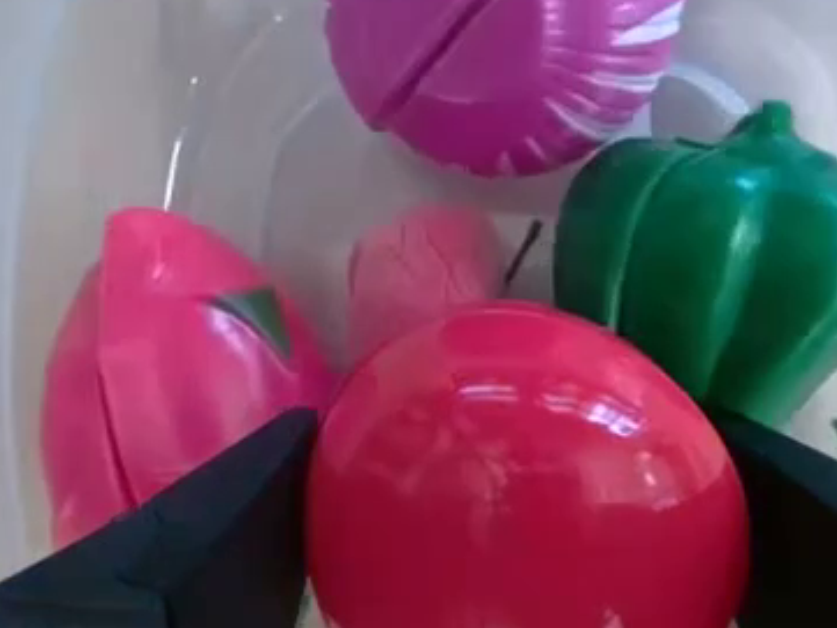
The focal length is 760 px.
How far from the tips of my gripper is the green toy bell pepper located at (743,265) in centimetres? Number only.
4.0
Given the wrist camera frame, should the end effector be moved up or down to point directly at the magenta-pink ribbed toy vegetable located at (499,17)?
up
How far must the end effector move forward until its tips are level with the magenta-pink ribbed toy vegetable located at (499,17) in centimetres? Number only.
0.7
Please report the left/right offset of the magenta-pink ribbed toy vegetable located at (499,17) from the gripper. [centimetres]
left by 0.2
How far back from the lens is the shiny round red toy tomato located at (522,504) in centimetres? Number only.
7.7
